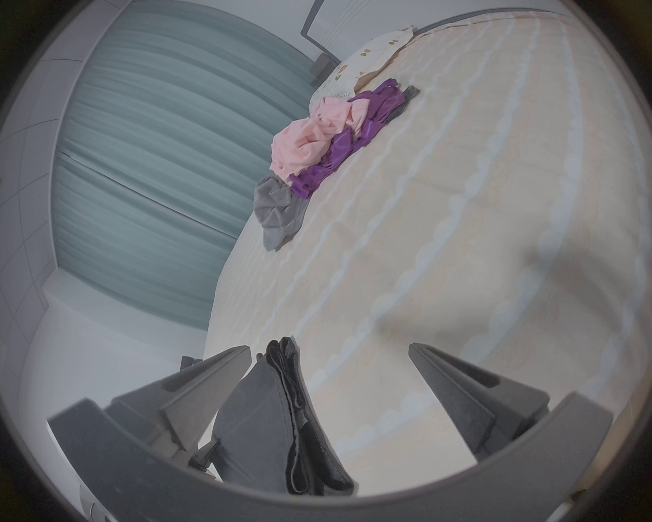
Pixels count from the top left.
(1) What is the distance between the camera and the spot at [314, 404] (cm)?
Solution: 15.9cm, roughly.
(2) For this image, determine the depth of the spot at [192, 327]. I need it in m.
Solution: Depth: 2.075m.
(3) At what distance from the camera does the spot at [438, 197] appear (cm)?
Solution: The spot at [438, 197] sits about 14.1cm away.
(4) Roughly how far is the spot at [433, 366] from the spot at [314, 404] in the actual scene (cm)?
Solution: 15.5cm or so.
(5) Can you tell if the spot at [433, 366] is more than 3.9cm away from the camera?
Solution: Yes.
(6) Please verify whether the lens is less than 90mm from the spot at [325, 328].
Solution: No.
